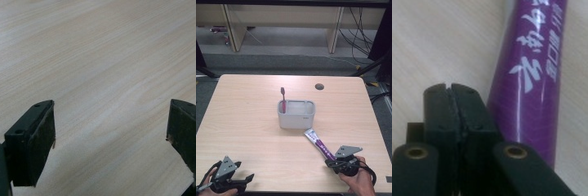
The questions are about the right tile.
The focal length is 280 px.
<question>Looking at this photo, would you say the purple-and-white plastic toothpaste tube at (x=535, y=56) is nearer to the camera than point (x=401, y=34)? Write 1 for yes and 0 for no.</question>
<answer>1</answer>
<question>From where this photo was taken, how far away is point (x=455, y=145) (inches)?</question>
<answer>3.1 in.</answer>
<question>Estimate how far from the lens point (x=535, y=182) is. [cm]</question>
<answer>Depth: 6.4 cm.</answer>
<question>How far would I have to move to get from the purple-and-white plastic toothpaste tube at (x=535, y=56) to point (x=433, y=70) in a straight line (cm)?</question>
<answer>It's about 5.0 cm.</answer>
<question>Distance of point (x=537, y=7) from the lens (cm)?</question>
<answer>Somewhere near 13.1 cm.</answer>
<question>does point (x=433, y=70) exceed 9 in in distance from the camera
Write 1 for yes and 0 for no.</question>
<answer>0</answer>
